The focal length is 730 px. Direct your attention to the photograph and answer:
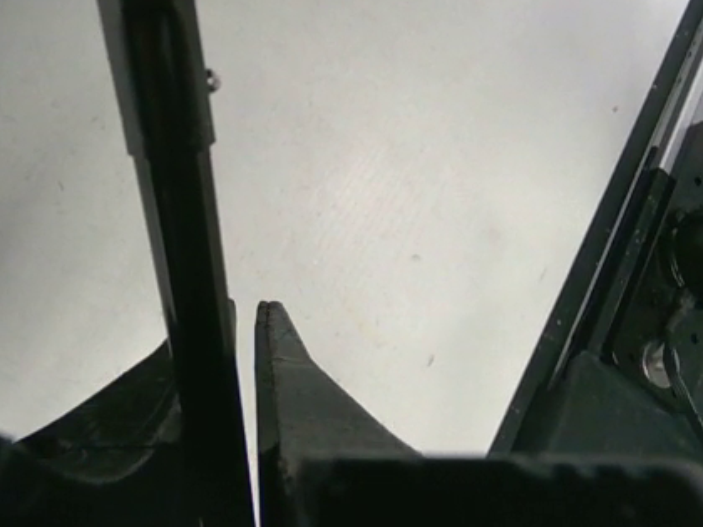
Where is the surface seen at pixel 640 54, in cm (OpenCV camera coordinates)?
(19.7, -14.5, 51.6)

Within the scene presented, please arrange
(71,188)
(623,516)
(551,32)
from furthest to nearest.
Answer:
(551,32) → (71,188) → (623,516)

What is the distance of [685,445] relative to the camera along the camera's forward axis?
47.7cm

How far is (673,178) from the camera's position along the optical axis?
1.650ft

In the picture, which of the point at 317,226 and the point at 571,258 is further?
the point at 571,258

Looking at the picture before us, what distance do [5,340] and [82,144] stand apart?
9.7 centimetres

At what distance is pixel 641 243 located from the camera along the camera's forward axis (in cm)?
48.2

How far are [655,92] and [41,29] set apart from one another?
0.404 meters

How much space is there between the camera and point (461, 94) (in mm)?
438

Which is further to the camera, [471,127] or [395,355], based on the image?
[471,127]

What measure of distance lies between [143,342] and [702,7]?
0.479m

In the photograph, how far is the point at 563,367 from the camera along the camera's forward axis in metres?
0.449

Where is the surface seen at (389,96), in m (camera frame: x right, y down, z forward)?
(0.021, -0.096, 0.414)

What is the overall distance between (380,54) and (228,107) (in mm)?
101

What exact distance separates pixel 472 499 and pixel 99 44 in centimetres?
35.3

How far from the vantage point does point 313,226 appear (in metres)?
0.381

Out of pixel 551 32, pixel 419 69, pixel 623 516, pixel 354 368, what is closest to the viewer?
pixel 623 516

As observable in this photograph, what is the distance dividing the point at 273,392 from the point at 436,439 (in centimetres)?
32.0

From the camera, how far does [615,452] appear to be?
1.482 feet

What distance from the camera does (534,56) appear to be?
18.49 inches

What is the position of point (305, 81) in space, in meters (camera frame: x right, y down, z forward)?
(-0.026, -0.099, 0.390)

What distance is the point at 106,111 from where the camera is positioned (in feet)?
1.106

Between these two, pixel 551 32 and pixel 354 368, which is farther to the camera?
pixel 551 32
